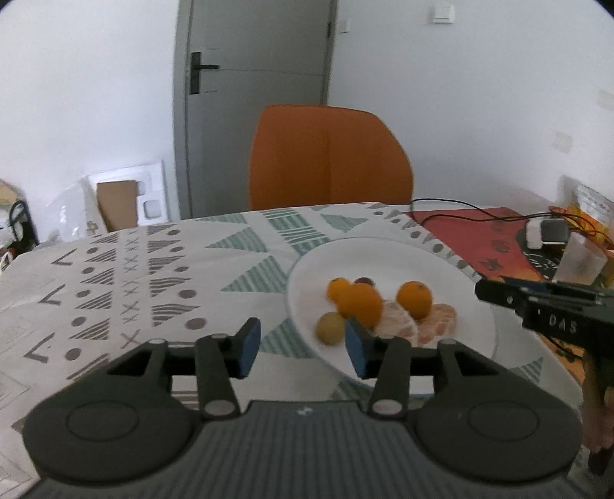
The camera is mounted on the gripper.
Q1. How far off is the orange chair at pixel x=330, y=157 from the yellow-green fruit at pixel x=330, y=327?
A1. 61.8cm.

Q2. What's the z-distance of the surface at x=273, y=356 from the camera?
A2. 23.0cm.

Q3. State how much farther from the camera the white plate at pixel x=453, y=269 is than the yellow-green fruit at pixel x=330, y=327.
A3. 7.3cm.

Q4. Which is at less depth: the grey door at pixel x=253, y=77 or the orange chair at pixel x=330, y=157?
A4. The orange chair.

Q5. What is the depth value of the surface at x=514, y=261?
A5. 42.4cm.

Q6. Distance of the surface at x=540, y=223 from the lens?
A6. 45.4cm.

